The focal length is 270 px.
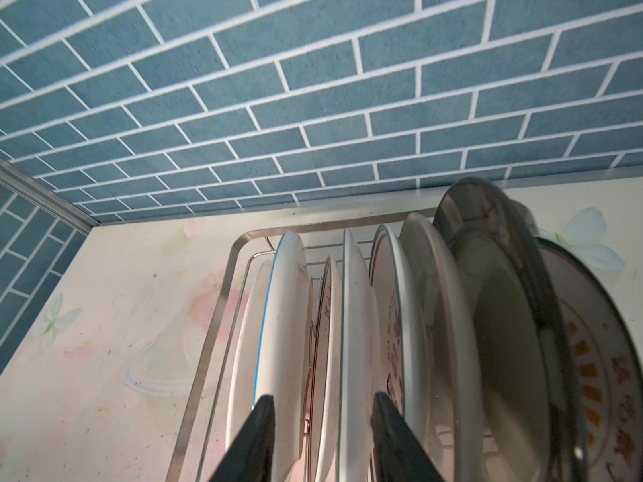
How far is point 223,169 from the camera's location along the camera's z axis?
1.580 ft

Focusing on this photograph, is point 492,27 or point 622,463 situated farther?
point 492,27

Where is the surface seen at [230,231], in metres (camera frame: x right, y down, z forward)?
(-0.171, -0.014, 0.507)

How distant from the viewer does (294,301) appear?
167 mm

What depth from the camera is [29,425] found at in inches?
16.17

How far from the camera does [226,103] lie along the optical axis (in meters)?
0.38

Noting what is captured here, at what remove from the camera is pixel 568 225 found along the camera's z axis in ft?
1.11

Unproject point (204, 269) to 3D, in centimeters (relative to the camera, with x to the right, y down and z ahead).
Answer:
(-20.6, 4.9, 47.5)

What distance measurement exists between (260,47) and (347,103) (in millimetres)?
118

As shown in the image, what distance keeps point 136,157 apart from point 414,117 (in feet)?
1.54

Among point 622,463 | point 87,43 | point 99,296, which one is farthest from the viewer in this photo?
point 99,296

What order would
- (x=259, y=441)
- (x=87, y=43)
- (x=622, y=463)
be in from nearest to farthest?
(x=259, y=441) < (x=622, y=463) < (x=87, y=43)

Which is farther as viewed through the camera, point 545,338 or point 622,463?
point 622,463

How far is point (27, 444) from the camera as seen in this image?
0.40 metres

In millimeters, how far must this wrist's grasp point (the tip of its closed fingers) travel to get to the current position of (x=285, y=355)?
59

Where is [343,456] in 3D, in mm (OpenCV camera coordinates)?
(10, 93, 121)

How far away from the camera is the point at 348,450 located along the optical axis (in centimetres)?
12.1

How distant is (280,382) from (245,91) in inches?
13.52

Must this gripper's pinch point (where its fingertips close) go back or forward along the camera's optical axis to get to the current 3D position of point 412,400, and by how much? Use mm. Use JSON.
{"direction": "forward", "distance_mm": 25}

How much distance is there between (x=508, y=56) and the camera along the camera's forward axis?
292mm

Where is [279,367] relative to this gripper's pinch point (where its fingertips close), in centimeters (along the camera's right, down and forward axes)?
(-2.1, 0.9, 4.9)

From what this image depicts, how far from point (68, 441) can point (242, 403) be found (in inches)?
16.53

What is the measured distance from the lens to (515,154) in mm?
384

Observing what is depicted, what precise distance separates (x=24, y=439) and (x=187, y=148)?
19.40 inches

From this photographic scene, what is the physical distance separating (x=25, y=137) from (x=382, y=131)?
61.9 cm

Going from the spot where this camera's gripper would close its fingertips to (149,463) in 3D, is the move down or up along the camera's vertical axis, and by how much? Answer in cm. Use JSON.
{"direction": "down", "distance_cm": 21.1}

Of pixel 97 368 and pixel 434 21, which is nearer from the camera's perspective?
pixel 434 21
